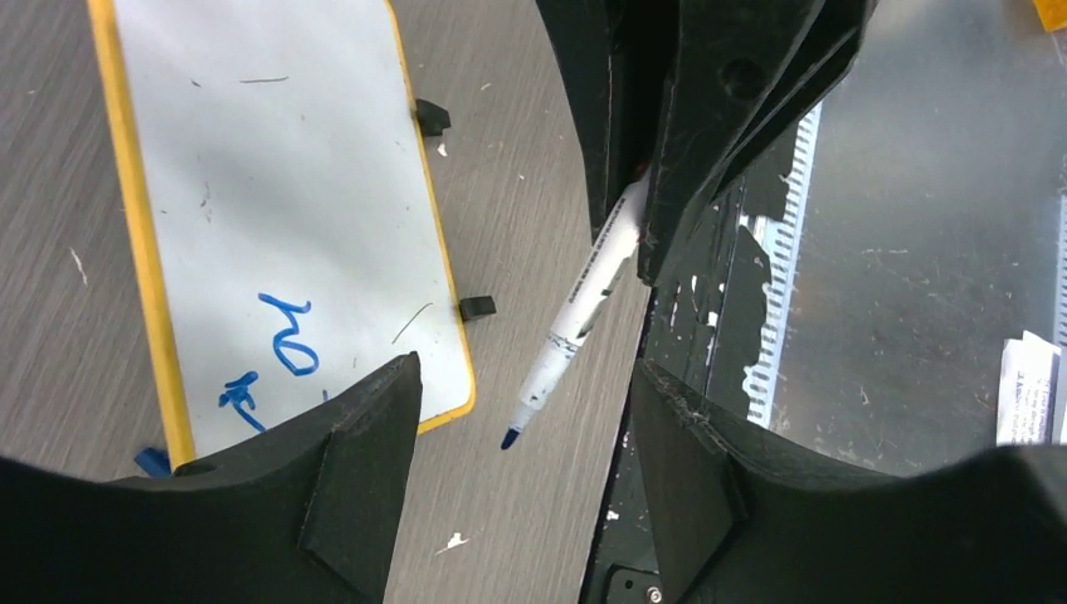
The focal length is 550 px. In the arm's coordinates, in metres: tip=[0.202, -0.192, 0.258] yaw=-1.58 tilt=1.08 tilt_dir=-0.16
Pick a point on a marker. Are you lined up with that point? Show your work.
Marker: at (620, 233)
Going straight down, the gripper lands at: (524, 370)
Error right in the image: about 0.021 m
Error up in the image: about 0.034 m
Image right, in the arm's axes = (cos(yaw), sin(yaw)) = (cos(-1.58), sin(-1.58)) = (-0.009, -1.000)
Image up, in the arm's axes = (-sin(yaw), cos(yaw)) = (1.000, -0.009)
Move = error right * image right + error up * image up = 0.021 * (-0.009, -1.000) + 0.034 * (1.000, -0.009) = (0.034, -0.021) m
Target = tip + move = (0.202, -0.192) + (0.034, -0.021) = (0.236, -0.213) m
Distance to move = sqrt(0.034^2 + (-0.021)^2) = 0.040 m
Lined up (within 0.02 m)? 0.040 >= 0.02, so no
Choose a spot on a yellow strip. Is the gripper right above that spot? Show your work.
Yellow strip: at (120, 120)
Going straight down, the gripper lands at: (524, 370)
Error right in the image: about -0.127 m
Error up in the image: about 0.084 m
Image right, in the arm's axes = (cos(yaw), sin(yaw)) = (cos(-1.58), sin(-1.58)) = (-0.009, -1.000)
Image up, in the arm's axes = (-sin(yaw), cos(yaw)) = (1.000, -0.009)
Move = error right * image right + error up * image up = -0.127 * (-0.009, -1.000) + 0.084 * (1.000, -0.009) = (0.085, 0.126) m
Target = tip + move = (0.202, -0.192) + (0.085, 0.126) = (0.287, -0.066) m
Distance to move = sqrt(0.085^2 + 0.126^2) = 0.152 m
Lined up (within 0.02 m)? 0.152 >= 0.02, so no
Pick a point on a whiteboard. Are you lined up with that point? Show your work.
Whiteboard: at (295, 276)
Going straight down, the gripper lands at: (524, 370)
Error right in the image: about -0.076 m
Error up in the image: about 0.047 m
Image right, in the arm's axes = (cos(yaw), sin(yaw)) = (cos(-1.58), sin(-1.58)) = (-0.009, -1.000)
Image up, in the arm's axes = (-sin(yaw), cos(yaw)) = (1.000, -0.009)
Move = error right * image right + error up * image up = -0.076 * (-0.009, -1.000) + 0.047 * (1.000, -0.009) = (0.048, 0.076) m
Target = tip + move = (0.202, -0.192) + (0.048, 0.076) = (0.250, -0.116) m
Distance to move = sqrt(0.048^2 + 0.076^2) = 0.090 m
Lined up (within 0.02 m)? 0.090 >= 0.02, so no
